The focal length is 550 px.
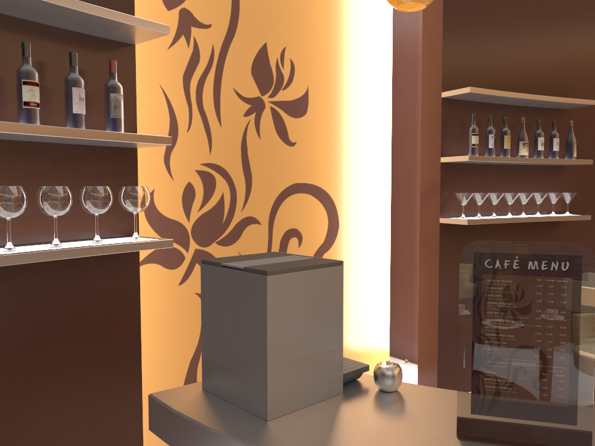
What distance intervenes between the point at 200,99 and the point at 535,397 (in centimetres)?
283

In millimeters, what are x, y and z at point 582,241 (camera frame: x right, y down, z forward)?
(2335, 149, 4454)

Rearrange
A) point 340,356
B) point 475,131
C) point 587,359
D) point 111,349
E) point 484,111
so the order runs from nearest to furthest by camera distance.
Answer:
point 587,359
point 340,356
point 111,349
point 475,131
point 484,111

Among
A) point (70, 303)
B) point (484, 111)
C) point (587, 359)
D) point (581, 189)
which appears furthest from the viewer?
point (581, 189)

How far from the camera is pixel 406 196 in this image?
501 centimetres

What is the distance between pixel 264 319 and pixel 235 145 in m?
2.54

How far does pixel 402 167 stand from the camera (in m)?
5.03

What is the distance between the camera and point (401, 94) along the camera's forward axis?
500cm

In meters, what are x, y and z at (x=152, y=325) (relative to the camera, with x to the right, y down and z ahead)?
(-0.88, 0.62, 3.32)

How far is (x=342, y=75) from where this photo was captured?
4191 millimetres

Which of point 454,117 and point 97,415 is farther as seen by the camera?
point 454,117

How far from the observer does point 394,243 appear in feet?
16.9

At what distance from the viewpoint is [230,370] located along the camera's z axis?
1322 millimetres

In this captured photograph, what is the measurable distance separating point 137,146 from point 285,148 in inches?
66.9

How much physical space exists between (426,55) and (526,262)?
10.1 feet

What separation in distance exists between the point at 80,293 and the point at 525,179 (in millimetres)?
3349

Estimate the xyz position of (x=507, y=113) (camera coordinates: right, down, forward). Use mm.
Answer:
(1572, -821, 4071)

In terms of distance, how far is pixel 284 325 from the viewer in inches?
48.9

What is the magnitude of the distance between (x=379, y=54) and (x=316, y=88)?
76 cm

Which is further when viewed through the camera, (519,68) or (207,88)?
(519,68)

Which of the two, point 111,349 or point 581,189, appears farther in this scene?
point 581,189

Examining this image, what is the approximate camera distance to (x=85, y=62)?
2.20 metres

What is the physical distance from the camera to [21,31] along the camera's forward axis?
2.00 meters
